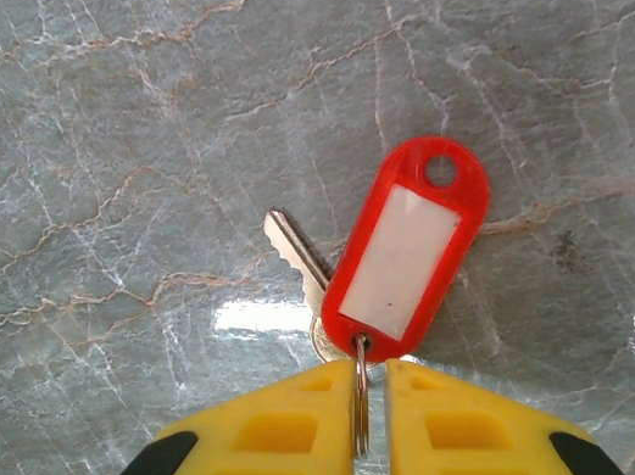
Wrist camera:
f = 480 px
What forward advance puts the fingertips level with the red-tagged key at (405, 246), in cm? 1.0 cm.
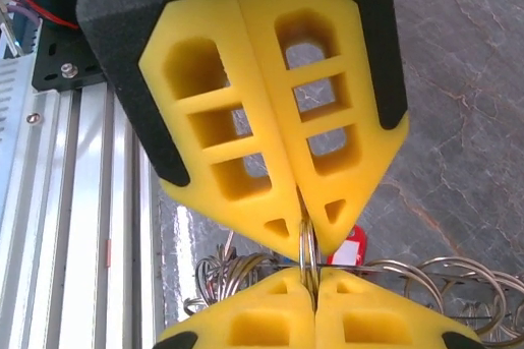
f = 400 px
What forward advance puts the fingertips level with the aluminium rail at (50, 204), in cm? 17.0 cm.
